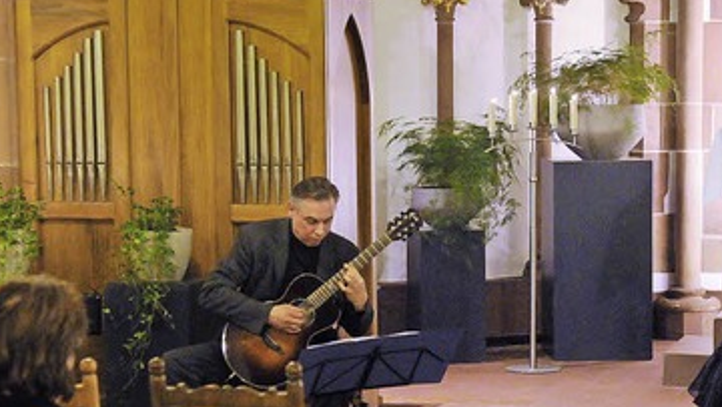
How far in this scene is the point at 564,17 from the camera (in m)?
11.2

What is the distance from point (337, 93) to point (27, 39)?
4.52ft

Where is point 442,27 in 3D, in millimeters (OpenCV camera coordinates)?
(505, -1095, 10809)

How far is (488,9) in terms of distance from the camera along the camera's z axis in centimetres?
1110

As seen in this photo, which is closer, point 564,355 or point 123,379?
point 123,379

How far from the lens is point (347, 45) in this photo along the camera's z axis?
24.2ft

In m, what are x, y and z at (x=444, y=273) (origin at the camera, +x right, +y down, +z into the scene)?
(0.49, 0.41, 10.11)

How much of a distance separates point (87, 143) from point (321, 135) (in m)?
1.07

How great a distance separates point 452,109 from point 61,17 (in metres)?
3.85

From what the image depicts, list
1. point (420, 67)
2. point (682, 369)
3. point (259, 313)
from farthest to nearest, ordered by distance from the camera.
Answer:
point (420, 67)
point (682, 369)
point (259, 313)

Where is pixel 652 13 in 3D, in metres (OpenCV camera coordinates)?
(1.88, -1.23, 11.18)

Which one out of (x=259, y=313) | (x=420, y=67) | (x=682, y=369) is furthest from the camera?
(x=420, y=67)

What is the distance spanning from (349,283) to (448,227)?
3834 mm

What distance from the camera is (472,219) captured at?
10.1 metres

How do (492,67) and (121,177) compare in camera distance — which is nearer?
(121,177)

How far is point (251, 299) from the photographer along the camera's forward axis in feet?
21.0

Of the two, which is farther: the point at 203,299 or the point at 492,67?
the point at 492,67

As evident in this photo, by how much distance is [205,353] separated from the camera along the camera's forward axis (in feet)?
21.6

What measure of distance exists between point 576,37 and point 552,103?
1.95 m

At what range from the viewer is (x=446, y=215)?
10.0 metres

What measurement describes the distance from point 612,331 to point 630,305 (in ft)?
0.61

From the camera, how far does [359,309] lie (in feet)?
20.8

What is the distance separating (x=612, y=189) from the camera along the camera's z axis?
10024 mm
